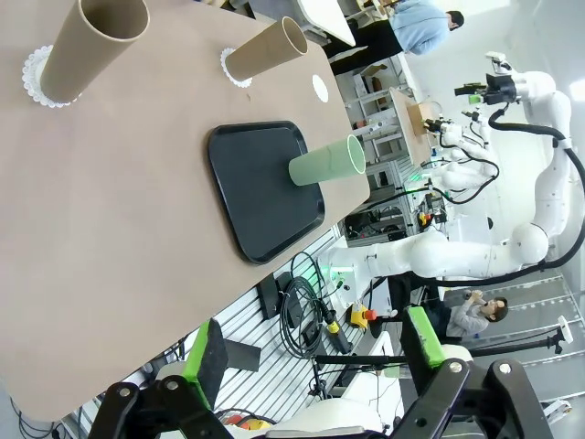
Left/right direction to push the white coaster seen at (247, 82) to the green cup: right.
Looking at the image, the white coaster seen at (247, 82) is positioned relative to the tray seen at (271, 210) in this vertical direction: up.
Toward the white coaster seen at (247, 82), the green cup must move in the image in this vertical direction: up.
